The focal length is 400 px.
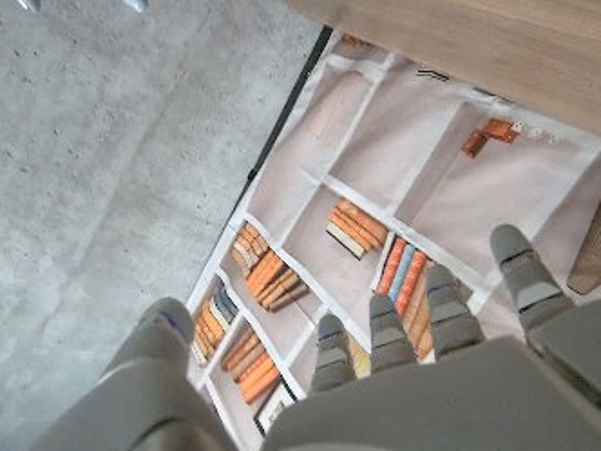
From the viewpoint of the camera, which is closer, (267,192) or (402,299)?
(402,299)

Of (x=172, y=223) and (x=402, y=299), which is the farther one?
(x=172, y=223)

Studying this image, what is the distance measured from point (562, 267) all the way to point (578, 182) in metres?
0.095

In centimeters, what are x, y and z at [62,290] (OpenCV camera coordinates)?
(-53.9, 13.8, 90.5)

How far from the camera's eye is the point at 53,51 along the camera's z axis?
29.06 inches

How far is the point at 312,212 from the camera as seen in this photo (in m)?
0.774

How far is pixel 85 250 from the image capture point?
89.8cm

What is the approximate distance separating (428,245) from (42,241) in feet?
2.527

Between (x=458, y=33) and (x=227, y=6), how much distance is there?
54.0 centimetres

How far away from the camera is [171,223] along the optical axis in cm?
97.8

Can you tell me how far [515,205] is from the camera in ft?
1.671

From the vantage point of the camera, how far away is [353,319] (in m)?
0.628

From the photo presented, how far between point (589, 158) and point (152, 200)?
0.815 metres

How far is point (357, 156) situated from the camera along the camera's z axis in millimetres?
733

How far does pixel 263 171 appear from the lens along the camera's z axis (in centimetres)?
93.3

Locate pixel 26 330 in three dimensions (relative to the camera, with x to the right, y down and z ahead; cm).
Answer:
(-62.1, 22.1, 89.8)

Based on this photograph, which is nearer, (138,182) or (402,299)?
(402,299)

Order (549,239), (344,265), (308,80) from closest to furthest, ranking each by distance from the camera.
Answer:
(549,239)
(344,265)
(308,80)

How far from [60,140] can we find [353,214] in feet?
1.894

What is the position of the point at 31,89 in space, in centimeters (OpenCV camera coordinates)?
(-47.8, -21.9, 74.1)

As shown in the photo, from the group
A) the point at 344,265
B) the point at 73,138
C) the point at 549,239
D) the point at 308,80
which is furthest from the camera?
the point at 308,80

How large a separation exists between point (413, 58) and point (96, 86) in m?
0.581

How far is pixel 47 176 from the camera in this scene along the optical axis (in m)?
0.805
